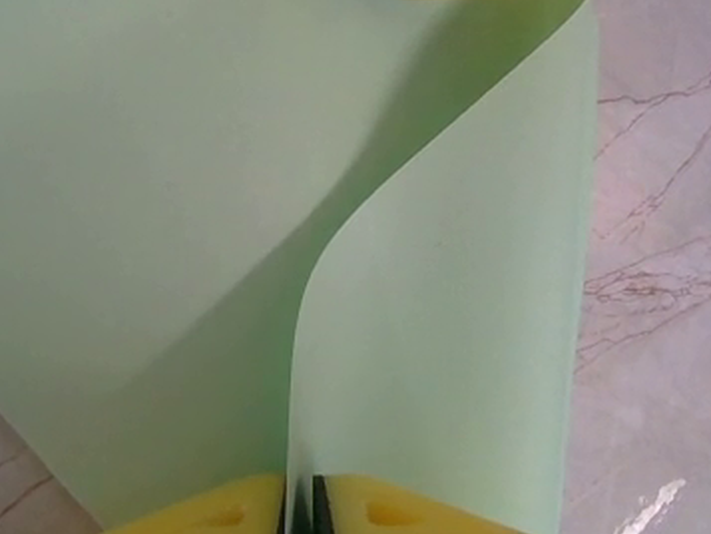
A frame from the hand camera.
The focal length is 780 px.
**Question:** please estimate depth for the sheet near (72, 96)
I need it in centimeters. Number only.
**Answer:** 8.1

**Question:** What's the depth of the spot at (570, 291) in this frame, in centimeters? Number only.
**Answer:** 11.8

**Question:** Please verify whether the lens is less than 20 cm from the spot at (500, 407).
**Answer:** Yes

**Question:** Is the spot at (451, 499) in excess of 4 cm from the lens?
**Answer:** Yes

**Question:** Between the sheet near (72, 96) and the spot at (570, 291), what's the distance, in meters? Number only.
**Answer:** 0.075

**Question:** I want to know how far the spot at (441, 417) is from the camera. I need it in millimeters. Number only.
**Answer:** 108

